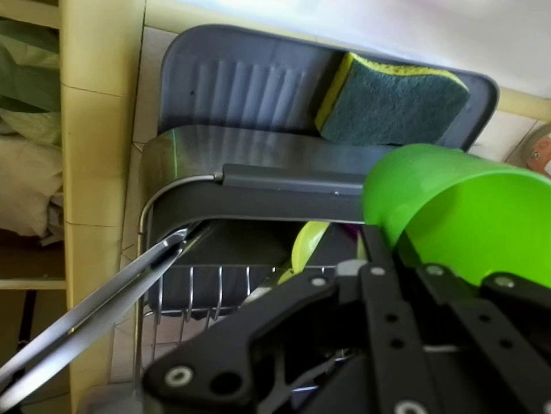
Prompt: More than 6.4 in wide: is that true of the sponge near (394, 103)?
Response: nope

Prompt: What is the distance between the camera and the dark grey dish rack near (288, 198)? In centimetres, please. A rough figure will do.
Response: around 30 cm

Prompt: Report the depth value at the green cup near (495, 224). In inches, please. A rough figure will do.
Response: around 8 in

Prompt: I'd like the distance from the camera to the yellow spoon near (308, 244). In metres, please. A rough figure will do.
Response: around 0.30 m

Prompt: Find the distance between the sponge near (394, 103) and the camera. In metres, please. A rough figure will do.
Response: around 0.35 m

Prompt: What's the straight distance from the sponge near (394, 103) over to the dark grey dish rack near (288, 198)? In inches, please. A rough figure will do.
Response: around 5 in

